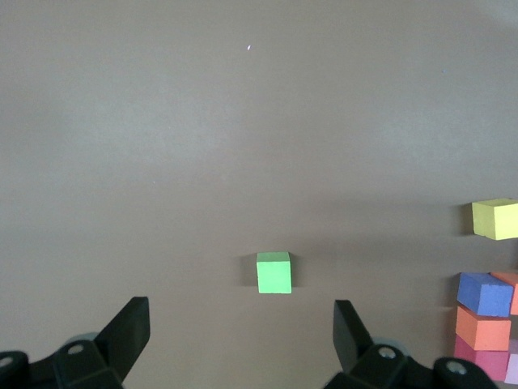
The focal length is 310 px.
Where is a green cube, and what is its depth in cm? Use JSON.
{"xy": [274, 273], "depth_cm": 56.0}
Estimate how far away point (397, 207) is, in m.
0.607
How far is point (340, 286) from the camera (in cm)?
62.6
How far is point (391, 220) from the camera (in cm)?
61.0
